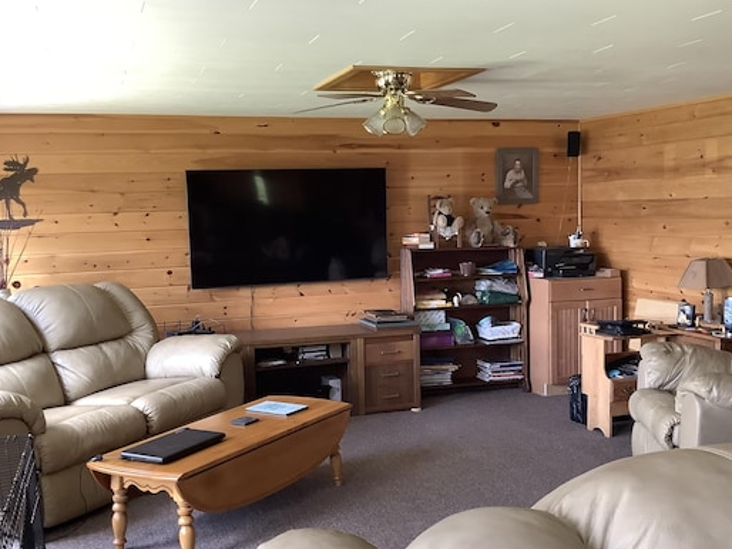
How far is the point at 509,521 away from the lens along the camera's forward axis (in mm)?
863

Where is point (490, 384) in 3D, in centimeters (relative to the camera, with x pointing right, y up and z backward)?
(100, -88, -604)

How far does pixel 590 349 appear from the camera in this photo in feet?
16.2

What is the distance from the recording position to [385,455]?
4491mm

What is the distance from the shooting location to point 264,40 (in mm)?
3170

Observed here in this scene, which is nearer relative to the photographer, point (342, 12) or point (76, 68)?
point (342, 12)

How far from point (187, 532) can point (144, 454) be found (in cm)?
39

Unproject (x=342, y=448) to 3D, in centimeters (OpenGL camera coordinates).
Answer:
(-14, -107, -466)

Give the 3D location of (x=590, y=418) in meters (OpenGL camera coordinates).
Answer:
(1.45, -0.94, -4.89)

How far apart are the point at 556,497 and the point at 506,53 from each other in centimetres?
284

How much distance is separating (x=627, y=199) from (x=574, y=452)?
2.35 m

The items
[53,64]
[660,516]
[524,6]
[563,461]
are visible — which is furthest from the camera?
[563,461]

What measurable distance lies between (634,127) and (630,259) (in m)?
1.02

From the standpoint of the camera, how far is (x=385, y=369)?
17.9ft

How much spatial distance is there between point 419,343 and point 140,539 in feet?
8.74

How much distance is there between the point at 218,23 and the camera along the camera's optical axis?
2.87 meters

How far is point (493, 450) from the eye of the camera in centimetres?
452

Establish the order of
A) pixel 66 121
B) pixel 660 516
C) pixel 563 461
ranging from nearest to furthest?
pixel 660 516 → pixel 563 461 → pixel 66 121

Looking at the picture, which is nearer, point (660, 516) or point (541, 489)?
point (660, 516)

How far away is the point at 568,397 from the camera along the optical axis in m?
5.46

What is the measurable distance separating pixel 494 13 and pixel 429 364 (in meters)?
3.51

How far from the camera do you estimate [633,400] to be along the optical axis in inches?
155

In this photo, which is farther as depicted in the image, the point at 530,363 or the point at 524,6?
the point at 530,363
